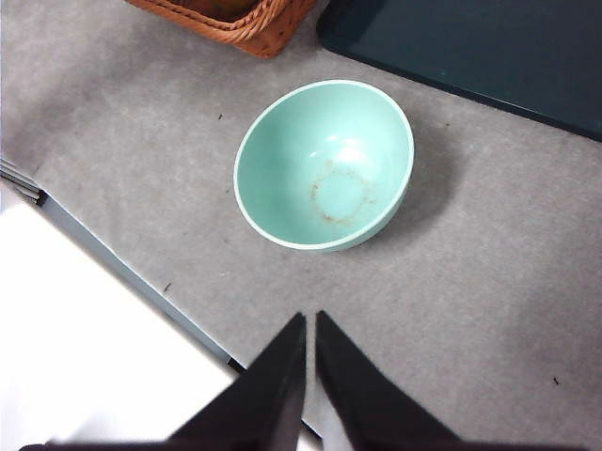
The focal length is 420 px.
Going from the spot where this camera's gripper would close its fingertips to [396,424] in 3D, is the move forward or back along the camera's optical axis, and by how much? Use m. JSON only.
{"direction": "back", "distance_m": 0.054}

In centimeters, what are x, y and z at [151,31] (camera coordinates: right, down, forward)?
(-16.9, -20.8, 46.0)

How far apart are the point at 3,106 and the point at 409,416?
0.596 m

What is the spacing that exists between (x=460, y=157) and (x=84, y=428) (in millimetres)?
339

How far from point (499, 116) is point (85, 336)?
0.360 m

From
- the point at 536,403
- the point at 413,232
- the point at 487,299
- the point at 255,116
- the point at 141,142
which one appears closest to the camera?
the point at 536,403

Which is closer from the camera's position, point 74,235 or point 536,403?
point 536,403

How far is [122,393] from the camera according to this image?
0.317m

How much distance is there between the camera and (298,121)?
0.308 m

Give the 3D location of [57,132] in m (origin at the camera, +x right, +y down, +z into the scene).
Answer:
(-0.265, -0.098, 0.451)

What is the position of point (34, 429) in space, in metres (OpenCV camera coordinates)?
(-0.213, 0.160, 0.329)

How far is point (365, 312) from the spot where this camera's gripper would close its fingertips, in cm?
16.7

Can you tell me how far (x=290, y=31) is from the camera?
0.379 metres

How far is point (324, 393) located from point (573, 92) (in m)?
0.284

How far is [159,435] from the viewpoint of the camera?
0.974ft

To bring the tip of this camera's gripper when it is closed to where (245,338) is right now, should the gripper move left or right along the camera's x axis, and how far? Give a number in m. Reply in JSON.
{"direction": "left", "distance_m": 0.046}

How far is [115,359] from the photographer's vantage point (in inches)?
12.97

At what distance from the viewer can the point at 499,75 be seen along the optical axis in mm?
307

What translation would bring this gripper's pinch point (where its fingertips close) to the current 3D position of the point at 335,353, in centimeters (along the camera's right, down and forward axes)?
(0.5, -0.1, -2.9)

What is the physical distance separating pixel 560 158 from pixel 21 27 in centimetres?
64.1

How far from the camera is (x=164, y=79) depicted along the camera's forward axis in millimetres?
427

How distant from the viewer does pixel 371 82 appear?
348mm

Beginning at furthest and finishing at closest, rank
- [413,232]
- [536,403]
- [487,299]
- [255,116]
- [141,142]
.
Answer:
1. [141,142]
2. [255,116]
3. [413,232]
4. [487,299]
5. [536,403]

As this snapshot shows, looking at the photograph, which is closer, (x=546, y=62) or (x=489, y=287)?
(x=489, y=287)

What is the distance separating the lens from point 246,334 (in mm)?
305

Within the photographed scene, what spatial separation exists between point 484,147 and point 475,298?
0.106 metres

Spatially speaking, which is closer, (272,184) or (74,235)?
(272,184)
